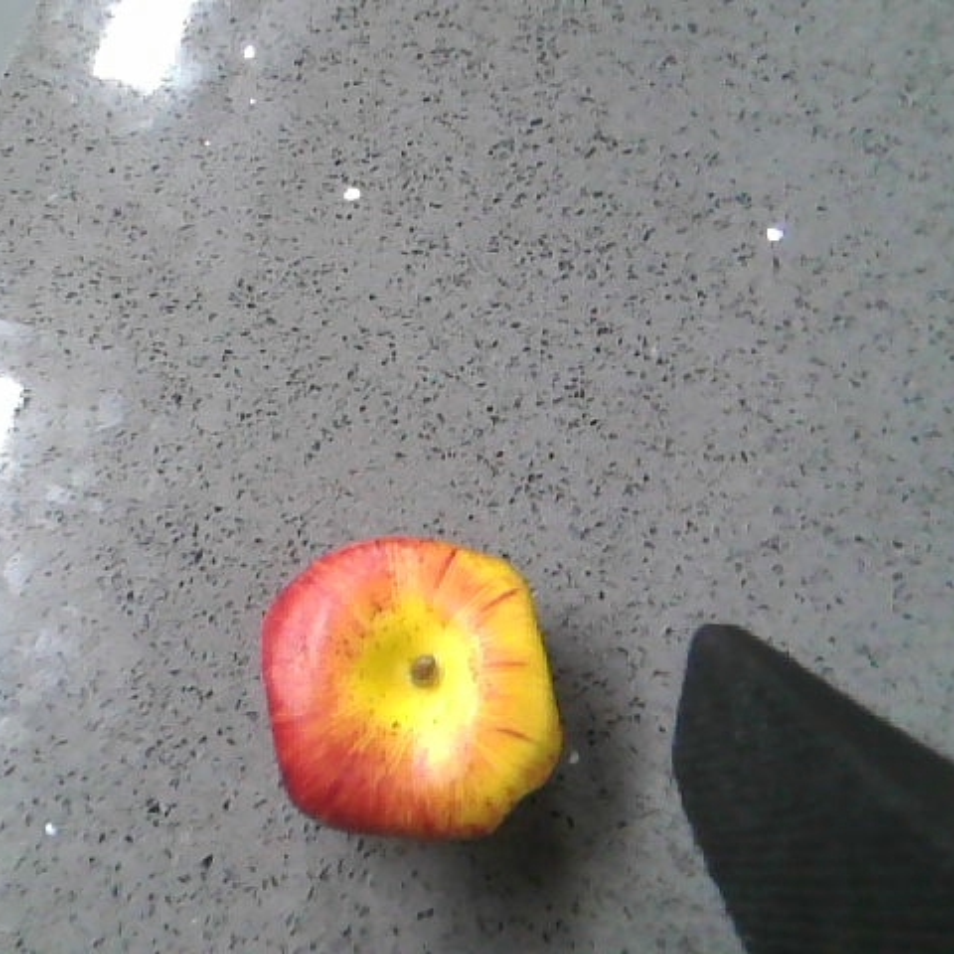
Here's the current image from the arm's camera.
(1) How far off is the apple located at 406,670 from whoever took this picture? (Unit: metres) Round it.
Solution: 0.21 metres
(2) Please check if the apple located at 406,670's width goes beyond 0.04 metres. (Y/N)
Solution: Y
